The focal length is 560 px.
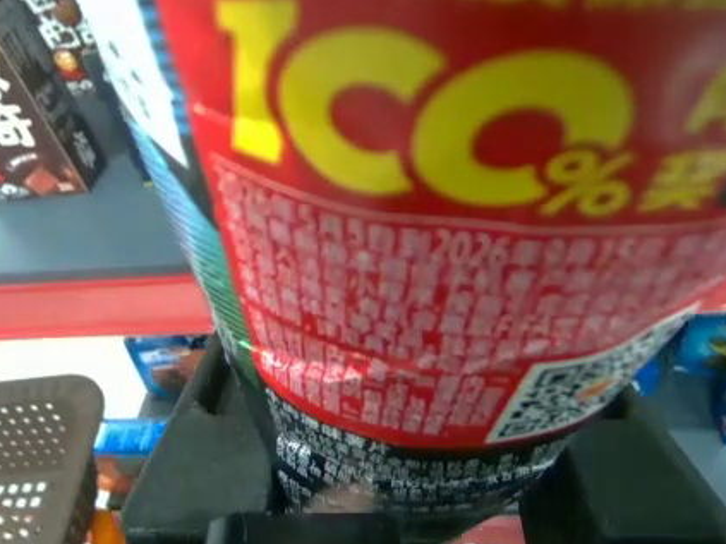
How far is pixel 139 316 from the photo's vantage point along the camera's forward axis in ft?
1.175

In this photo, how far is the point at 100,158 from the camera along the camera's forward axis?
414mm

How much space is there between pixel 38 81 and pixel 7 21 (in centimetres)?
3.8

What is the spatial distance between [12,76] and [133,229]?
117 mm

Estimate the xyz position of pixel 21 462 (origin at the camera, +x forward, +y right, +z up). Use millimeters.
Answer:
(387, -243, -136)

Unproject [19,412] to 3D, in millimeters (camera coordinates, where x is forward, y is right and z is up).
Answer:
(365, -230, -94)

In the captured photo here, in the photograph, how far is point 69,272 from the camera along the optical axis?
356 mm

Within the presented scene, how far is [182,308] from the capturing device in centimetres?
35.2

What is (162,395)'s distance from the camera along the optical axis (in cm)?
67.9

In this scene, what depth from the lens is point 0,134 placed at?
0.369 m

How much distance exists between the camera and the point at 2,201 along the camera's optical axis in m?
0.403

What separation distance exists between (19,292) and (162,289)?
0.327ft

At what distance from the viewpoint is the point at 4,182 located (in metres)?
0.395

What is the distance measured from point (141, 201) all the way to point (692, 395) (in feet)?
1.927

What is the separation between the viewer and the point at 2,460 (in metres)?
0.388

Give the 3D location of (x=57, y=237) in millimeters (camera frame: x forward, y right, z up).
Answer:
(374, -209, 23)

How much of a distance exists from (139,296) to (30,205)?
0.128 m
